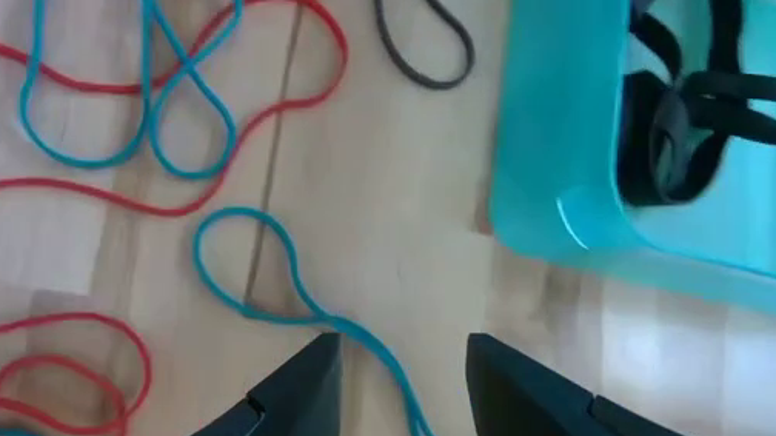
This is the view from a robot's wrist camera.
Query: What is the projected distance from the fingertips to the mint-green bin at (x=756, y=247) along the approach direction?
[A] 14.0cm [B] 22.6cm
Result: A
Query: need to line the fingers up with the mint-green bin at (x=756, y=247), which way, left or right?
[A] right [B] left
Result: A
